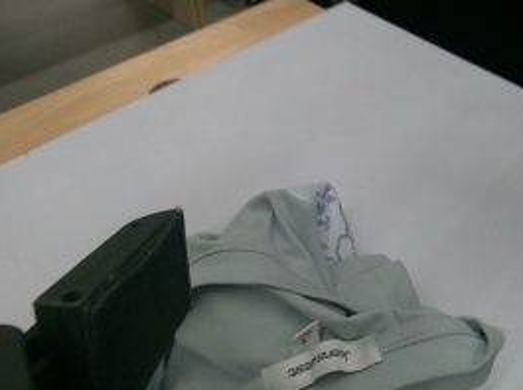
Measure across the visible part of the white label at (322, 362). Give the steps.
True size: about 5.0 cm
Endpoints: (265, 382), (376, 344)
Size in the image = sqrt((376 - 265)^2 + (382 - 344)^2) = 117 px
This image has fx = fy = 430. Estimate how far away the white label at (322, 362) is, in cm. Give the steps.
Depth = focal length * true size / size in the image = 430 * 5.0 / 117 = 18.4 cm
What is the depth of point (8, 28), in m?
1.583
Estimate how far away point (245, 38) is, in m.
0.531
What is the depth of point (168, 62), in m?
0.489
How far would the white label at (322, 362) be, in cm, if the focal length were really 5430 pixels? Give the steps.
Depth = focal length * true size / size in the image = 5430 * 5.0 / 117 = 232.1 cm
